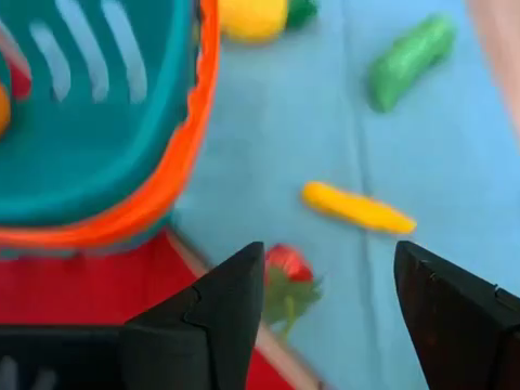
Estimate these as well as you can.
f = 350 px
If this photo were mirrored horizontally, which would appear on the left, the strawberry @ (285, 271) or the cucumber?

The cucumber.

Once the picture is given a quarter turn to the left, is the strawberry @ (285, 271) positioned higher or lower than the cucumber?

Lower.

If you convert top-origin pixel y to y-up coordinates using y' = height - y, which has the smaller y', the cucumber or the strawberry @ (285, 271)?

The strawberry.

